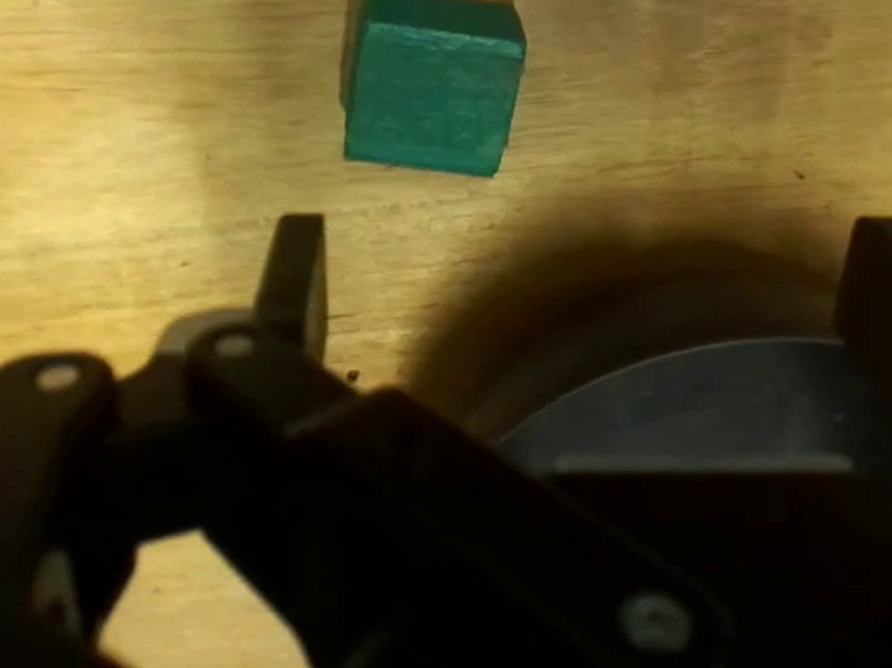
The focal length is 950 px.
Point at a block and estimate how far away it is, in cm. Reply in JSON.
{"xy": [435, 90], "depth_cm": 21.3}
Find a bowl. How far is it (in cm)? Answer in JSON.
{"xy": [699, 402], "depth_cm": 27.8}
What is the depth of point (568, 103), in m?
0.253
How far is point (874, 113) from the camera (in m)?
0.256
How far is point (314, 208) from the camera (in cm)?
26.8
